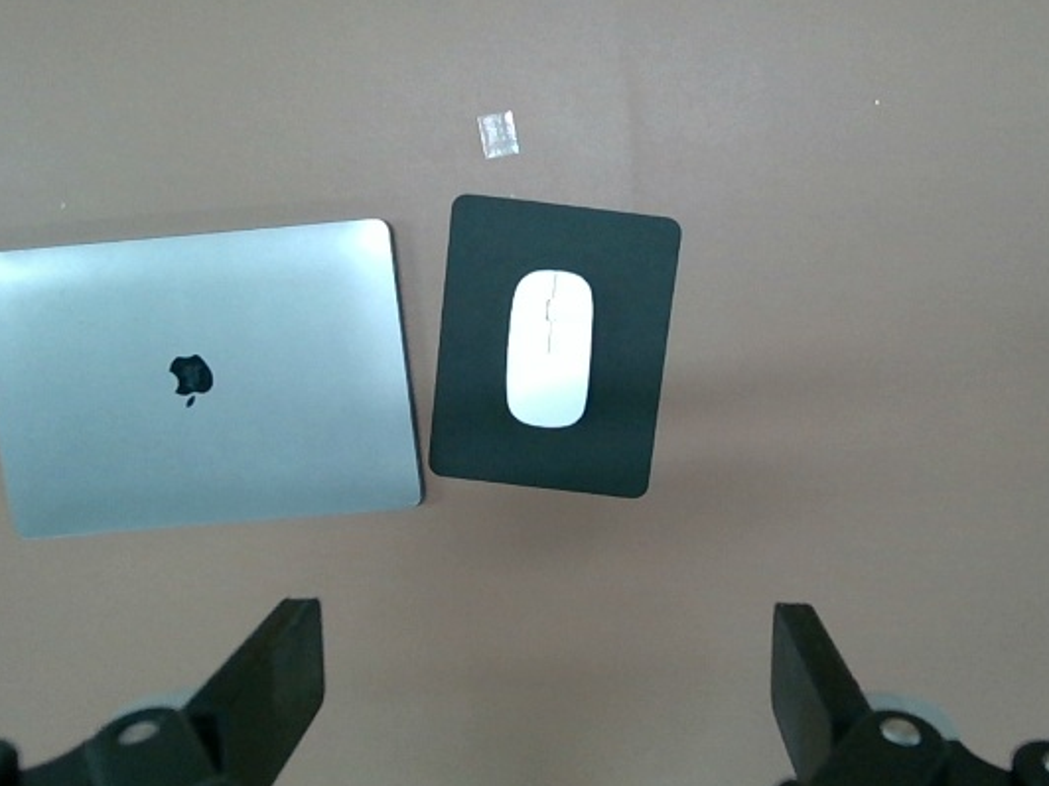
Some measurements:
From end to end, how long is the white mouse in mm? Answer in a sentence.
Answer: I'd say 113mm.
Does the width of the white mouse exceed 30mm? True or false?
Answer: True.
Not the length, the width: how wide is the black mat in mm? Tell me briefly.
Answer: roughly 162mm
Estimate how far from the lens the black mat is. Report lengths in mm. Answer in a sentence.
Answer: I'd estimate 543mm.
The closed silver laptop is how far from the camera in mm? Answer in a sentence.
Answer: The depth is 545mm.
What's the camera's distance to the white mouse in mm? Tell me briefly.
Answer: 550mm or so.
